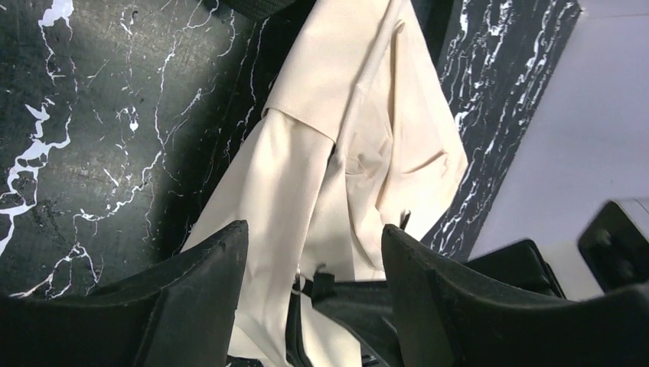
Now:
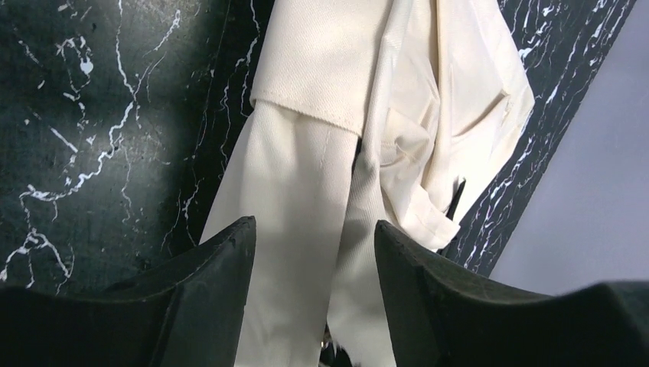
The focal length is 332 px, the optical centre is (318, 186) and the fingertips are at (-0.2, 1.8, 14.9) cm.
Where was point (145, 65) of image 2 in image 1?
[173, 125]
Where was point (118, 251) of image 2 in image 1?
[136, 263]
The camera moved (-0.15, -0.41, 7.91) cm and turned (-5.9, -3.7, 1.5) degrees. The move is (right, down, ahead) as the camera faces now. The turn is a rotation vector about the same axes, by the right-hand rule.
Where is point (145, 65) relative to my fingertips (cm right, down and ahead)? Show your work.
Same point in image 1: (173, 125)
Lens distortion: small
With the camera's turn undone = (173, 125) rotated by (5.9, 3.7, -1.5) degrees = (193, 95)
Disparity in x = 193 - 145 = 48 px
Pixels from centre = 193 - 318 = -125 px
Depth = (focal length · move right - pixels from centre · move ahead) / disparity = (332 · (-0.15) - (-125) · 7.91) / 48 = (-49.8 - (-988.75)) / 48 = 938.95 / 48 = 19.6 cm
Right of the camera ≈ -10.3 cm
Down from the camera ≈ -7.3 cm
Offset = (right, down, depth) - fingertips = (-10.3, -7.3, 19.6) - (-0.2, 1.8, 14.9) = (-10.1, -9.1, 4.7) cm
Between the fingers? no
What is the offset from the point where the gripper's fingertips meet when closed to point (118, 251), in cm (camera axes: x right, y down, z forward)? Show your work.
Same point in image 1: (136, 263)
Lens distortion: small
With the camera's turn undone = (136, 263) rotated by (5.9, 3.7, -1.5) degrees = (168, 230)
Disparity in x = 168 - 118 = 50 px
Pixels from centre = 168 - 318 = -150 px
Depth = (focal length · move right - pixels from centre · move ahead) / disparity = (332 · (-0.15) - (-150) · 7.91) / 50 = (-49.8 - (-1186.5)) / 50 = 1136.7 / 50 = 22.7 cm
Right of the camera ≈ -13.8 cm
Down from the camera ≈ 4.5 cm
Offset = (right, down, depth) - fingertips = (-13.8, 4.5, 22.7) - (-0.2, 1.8, 14.9) = (-13.6, 2.7, 7.8) cm
Between the fingers? no
